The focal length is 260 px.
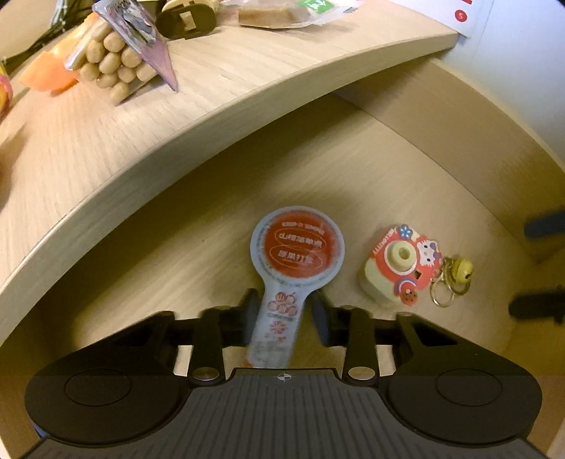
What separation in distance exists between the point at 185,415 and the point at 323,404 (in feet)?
0.097

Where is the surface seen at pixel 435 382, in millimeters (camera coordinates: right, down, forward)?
(37, 37, 49)

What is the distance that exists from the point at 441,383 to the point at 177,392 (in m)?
0.063

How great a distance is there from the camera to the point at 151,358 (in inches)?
2.31

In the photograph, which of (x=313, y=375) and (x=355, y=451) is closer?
(x=355, y=451)

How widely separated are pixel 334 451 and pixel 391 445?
0.037 ft

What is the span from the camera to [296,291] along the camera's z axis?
5.29 inches

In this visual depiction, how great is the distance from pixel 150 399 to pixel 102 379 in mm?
16

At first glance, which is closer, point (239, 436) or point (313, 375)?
point (239, 436)

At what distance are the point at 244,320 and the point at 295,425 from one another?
2.35 inches

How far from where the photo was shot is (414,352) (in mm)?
62

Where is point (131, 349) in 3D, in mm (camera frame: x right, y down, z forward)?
(-44, 33, 60)

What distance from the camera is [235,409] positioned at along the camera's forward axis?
4.6cm

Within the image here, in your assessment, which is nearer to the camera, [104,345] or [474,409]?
[474,409]

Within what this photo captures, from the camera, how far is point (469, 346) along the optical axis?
0.198ft

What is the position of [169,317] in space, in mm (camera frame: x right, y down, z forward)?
(-41, 30, 84)

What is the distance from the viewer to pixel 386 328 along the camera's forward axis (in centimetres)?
8.6

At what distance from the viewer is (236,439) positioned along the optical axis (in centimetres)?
3.9

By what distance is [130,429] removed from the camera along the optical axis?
0.120 ft

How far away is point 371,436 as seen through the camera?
3.9 cm
